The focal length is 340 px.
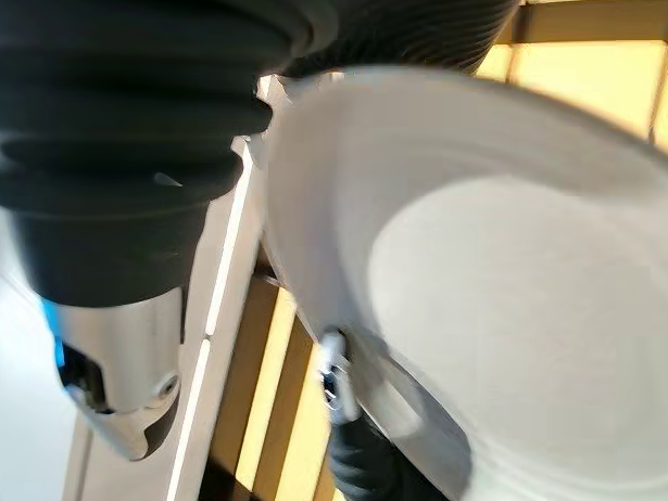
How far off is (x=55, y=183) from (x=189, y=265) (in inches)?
1.43

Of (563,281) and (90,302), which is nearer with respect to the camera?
(90,302)

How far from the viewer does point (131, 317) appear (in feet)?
0.281

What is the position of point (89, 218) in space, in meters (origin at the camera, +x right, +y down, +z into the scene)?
(-0.047, -0.006, 0.066)

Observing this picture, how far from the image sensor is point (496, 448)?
18.9cm

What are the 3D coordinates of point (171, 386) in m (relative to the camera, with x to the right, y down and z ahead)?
(-0.053, 0.044, 0.108)

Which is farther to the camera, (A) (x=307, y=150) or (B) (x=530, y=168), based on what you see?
(A) (x=307, y=150)

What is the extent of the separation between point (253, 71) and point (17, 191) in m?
0.048

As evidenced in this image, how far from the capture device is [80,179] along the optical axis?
6.2 centimetres

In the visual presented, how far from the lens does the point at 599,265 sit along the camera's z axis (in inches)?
5.49

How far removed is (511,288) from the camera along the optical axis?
0.165 m

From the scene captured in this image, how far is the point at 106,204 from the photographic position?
6.4 cm

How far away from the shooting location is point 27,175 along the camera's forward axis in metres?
0.059

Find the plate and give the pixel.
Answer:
(513, 271)

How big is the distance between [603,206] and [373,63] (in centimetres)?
9.6

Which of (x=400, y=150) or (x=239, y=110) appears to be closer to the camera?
(x=239, y=110)

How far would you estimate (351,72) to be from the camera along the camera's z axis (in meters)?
0.097
